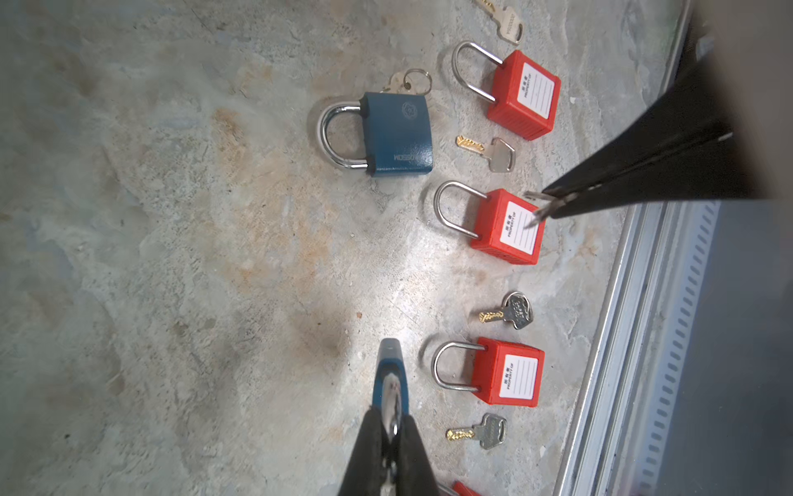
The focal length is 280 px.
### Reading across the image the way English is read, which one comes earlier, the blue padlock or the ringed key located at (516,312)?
the blue padlock

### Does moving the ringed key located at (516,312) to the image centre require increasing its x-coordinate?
no

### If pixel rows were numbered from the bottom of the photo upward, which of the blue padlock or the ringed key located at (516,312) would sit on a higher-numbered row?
the blue padlock

